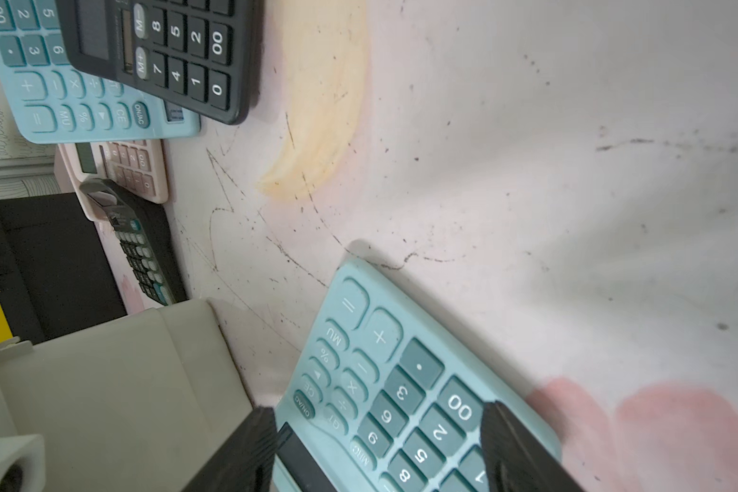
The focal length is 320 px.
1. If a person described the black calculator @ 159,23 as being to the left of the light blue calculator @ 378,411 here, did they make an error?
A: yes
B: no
B
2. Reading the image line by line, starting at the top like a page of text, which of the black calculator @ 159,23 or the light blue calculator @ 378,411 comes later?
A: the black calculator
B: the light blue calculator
B
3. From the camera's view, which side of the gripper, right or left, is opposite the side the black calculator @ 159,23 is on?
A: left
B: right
B
